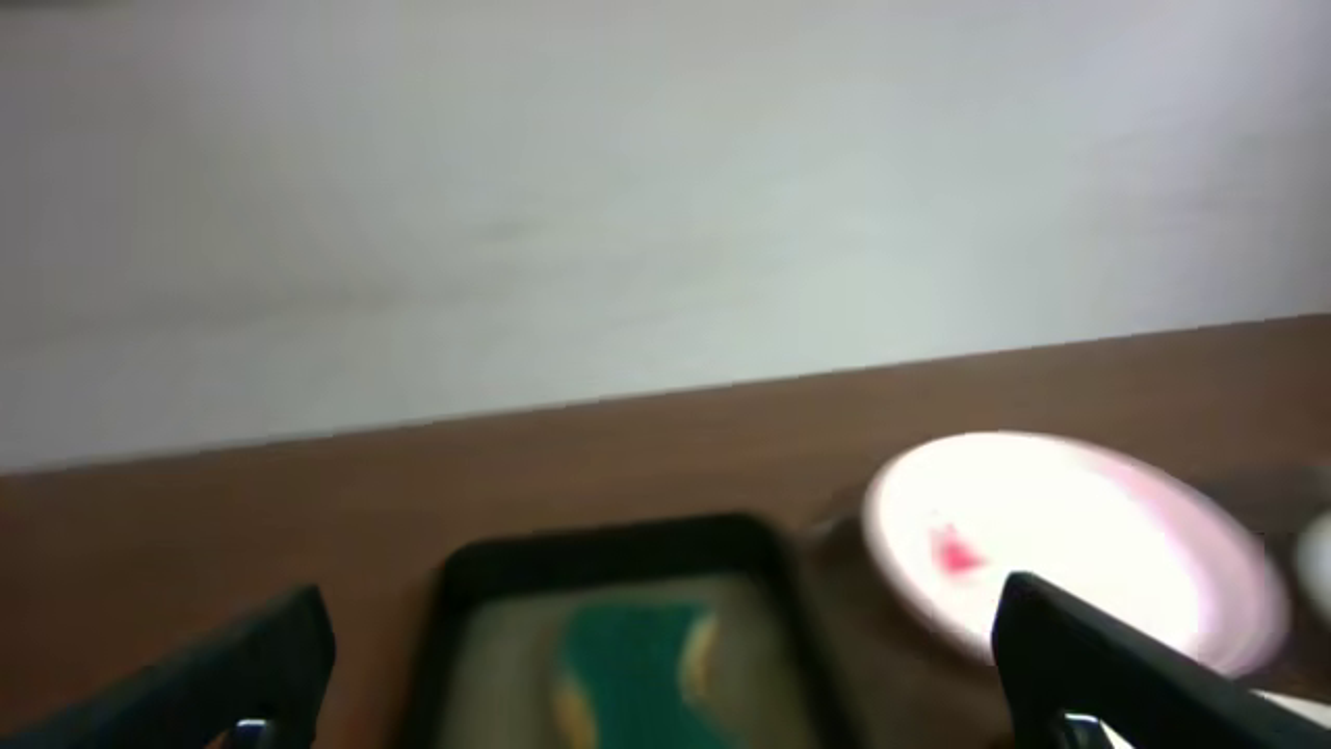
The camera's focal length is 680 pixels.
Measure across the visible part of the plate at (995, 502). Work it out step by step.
Physical size ≈ 20.4 cm
Edge pixels: (866, 538), (1269, 562)
Size in the image = √((1269 − 866)² + (562 − 538)²) = 404 px
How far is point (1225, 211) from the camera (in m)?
0.660
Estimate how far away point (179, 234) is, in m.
0.552
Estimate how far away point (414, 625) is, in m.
0.384
